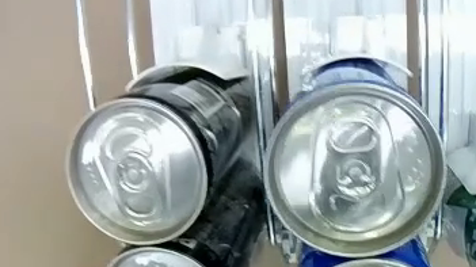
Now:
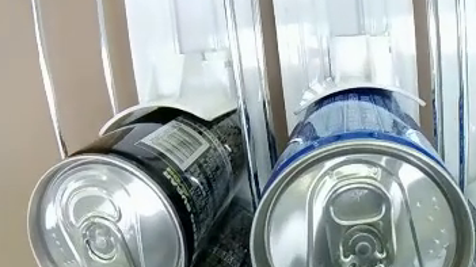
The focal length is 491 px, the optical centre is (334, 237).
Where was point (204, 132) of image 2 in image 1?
[220, 92]
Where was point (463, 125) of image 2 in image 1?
[445, 102]
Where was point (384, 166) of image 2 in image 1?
[376, 106]
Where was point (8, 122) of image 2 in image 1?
[30, 87]
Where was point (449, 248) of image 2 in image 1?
[425, 177]
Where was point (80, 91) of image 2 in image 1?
[101, 60]
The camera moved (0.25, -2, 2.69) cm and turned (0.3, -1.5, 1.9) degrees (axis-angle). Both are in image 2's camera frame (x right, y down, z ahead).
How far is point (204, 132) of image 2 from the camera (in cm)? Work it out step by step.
In image 1: (220, 92)
Lens distortion: too large to triangulate
Depth ≈ 17.0 cm
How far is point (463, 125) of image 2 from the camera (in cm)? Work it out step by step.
In image 1: (445, 102)
Lens distortion: too large to triangulate
Depth ≈ 23.1 cm
